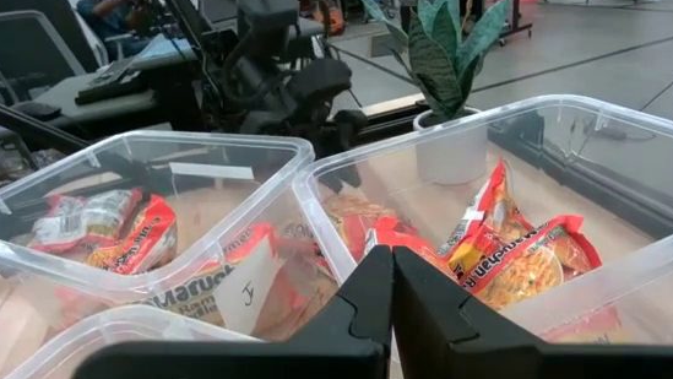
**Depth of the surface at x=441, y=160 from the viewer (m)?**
About 0.347 m from the camera.

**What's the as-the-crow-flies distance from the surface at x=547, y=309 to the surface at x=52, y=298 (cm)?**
Roughly 37.3 cm in a straight line.

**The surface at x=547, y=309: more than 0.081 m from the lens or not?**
Yes.

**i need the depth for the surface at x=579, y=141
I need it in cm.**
34.6 cm, roughly.

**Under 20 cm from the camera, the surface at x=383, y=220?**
No.

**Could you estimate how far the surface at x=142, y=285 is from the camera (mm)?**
Maybe 211 mm.

